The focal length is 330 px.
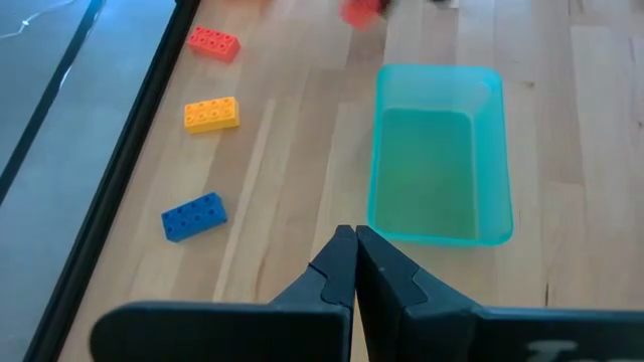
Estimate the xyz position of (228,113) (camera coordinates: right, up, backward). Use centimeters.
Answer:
(-11.9, 8.9, -40.3)

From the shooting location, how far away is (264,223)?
36.8 centimetres

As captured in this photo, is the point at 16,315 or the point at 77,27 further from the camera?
the point at 77,27

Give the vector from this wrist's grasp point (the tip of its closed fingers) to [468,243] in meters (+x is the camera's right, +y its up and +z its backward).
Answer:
(0.122, -0.036, -0.190)

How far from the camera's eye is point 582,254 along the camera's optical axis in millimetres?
327

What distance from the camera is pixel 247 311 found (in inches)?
1.40

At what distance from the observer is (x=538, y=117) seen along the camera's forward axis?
1.265ft

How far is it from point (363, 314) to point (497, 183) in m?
0.275

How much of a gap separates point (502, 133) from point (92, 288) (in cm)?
46.3

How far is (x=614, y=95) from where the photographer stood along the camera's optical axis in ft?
1.269

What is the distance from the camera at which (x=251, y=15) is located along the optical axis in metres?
0.486

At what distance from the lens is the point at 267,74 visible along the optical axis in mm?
444

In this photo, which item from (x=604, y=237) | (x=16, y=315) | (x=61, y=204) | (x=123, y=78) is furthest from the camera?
(x=123, y=78)

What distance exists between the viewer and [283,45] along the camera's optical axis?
18.12 inches

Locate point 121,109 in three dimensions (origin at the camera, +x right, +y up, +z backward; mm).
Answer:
(-931, 346, -1478)

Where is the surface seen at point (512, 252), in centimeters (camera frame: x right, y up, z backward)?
(19.4, -7.0, -33.4)

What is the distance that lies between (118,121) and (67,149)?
0.244 m

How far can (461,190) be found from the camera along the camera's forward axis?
0.361m

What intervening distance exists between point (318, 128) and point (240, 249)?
17.2cm

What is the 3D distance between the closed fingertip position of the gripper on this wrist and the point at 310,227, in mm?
256

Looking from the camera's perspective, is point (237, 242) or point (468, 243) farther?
point (237, 242)

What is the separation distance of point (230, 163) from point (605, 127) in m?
0.443

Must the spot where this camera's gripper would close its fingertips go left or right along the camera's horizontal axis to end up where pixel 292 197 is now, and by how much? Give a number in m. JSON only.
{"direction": "left", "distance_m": 0.048}

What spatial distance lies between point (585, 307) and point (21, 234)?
1.758 m

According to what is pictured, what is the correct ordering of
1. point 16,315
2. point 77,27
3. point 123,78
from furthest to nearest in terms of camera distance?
point 77,27 → point 123,78 → point 16,315

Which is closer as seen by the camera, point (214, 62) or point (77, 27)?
point (214, 62)

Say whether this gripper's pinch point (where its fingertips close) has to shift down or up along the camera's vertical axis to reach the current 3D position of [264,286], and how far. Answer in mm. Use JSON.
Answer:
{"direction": "down", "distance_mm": 88}
